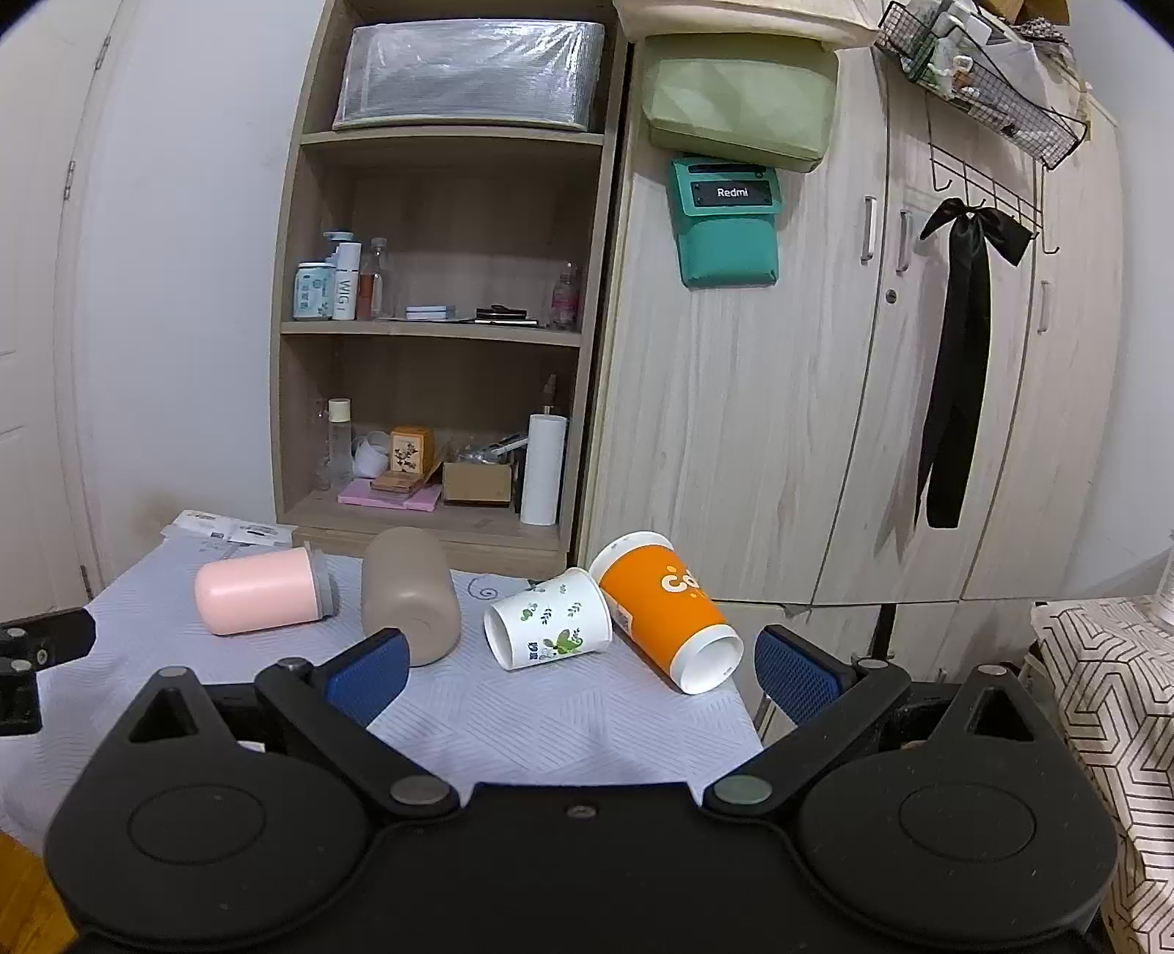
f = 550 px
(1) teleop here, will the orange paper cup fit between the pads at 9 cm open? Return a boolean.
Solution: true
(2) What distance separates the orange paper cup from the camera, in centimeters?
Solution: 43 cm
